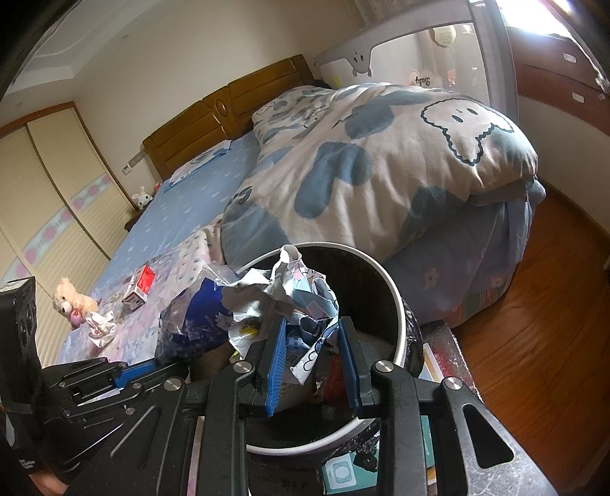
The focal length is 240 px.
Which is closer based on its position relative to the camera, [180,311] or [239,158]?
[180,311]

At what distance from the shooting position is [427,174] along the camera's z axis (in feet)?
0.840

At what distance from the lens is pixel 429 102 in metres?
0.308

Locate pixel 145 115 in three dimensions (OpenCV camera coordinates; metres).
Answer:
(-1.633, -1.451, 1.560)

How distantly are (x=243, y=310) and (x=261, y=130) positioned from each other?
133.6 centimetres

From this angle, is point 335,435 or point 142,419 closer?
point 142,419

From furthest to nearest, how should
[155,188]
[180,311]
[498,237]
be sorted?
[155,188], [498,237], [180,311]

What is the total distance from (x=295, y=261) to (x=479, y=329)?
30.41 inches

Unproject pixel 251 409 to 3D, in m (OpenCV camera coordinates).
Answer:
(-0.018, 0.046, 0.061)

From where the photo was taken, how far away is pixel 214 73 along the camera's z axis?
4.928ft

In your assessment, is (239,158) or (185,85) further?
(185,85)

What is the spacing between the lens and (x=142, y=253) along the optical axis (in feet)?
2.700

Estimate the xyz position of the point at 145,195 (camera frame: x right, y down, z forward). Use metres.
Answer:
(-1.623, -0.656, 1.839)

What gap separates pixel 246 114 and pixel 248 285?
221.9cm

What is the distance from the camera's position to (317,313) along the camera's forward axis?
0.115 m

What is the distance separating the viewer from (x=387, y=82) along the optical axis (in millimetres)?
800

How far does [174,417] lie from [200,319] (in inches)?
3.75

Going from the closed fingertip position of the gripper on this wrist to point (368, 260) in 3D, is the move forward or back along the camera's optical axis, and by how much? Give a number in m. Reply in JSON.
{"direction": "forward", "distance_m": 0.068}

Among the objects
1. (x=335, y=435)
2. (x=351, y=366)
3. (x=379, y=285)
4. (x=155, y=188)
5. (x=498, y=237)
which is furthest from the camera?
(x=155, y=188)

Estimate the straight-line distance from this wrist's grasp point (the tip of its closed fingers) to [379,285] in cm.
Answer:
8.4

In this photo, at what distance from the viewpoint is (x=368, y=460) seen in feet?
0.450

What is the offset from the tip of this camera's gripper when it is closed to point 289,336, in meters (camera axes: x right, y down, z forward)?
(-0.011, 0.000, -0.018)

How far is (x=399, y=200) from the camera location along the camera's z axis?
0.269 m

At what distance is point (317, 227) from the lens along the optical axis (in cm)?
28.6

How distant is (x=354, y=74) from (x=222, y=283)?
147.3cm

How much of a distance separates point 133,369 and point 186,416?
0.387 ft

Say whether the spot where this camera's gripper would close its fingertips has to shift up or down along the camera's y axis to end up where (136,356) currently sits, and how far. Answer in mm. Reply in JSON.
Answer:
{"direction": "down", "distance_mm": 100}
